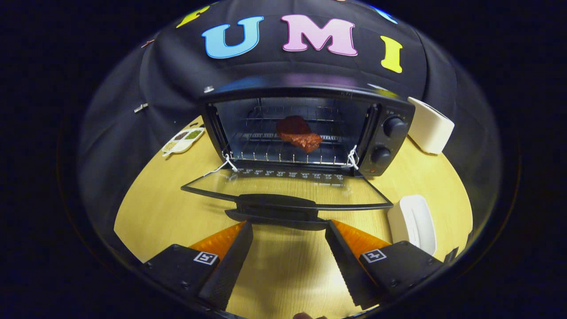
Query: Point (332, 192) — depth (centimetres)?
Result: 25.8 cm, roughly.
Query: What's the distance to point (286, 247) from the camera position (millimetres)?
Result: Roughly 191 mm.
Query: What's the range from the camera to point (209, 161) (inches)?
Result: Roughly 13.6 in from the viewpoint.
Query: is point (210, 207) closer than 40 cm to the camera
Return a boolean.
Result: True
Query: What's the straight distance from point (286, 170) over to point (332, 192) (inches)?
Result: It's about 4.0 in.
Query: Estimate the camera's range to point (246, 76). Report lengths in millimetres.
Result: It's 546 mm away.
